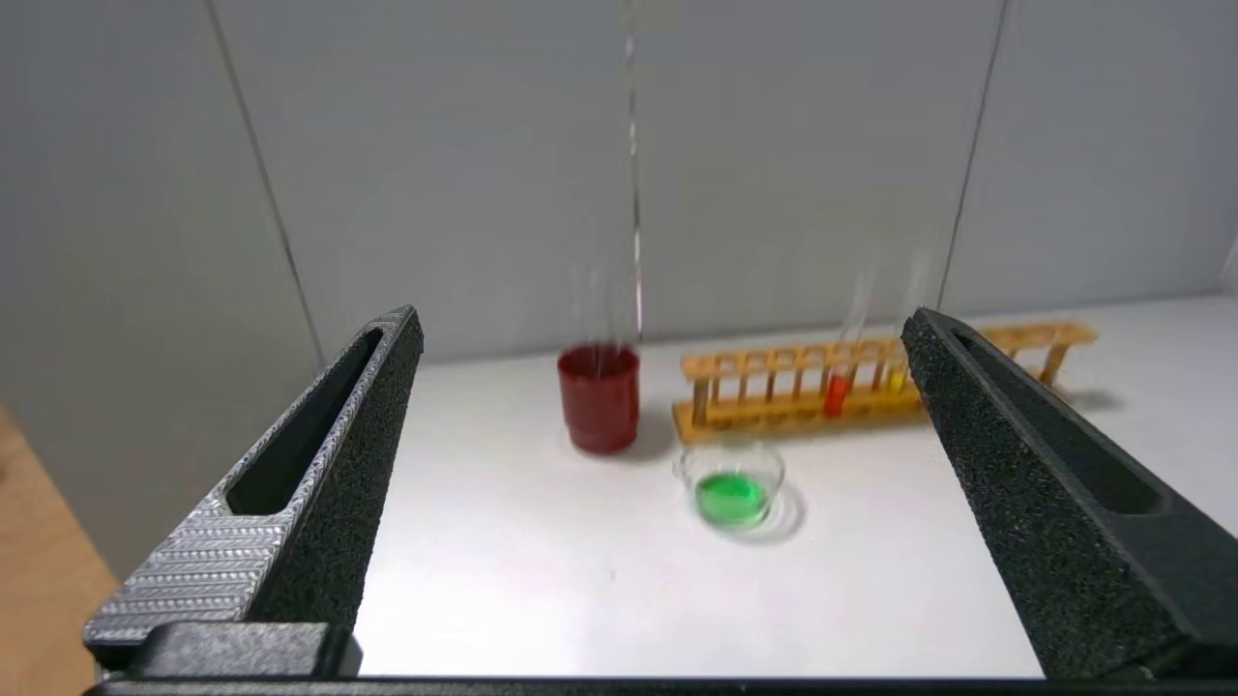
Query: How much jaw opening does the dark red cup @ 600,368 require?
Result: Around 73 millimeters.
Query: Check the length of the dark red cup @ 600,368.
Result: Around 107 millimeters.
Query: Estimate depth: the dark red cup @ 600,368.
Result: Around 629 millimeters.
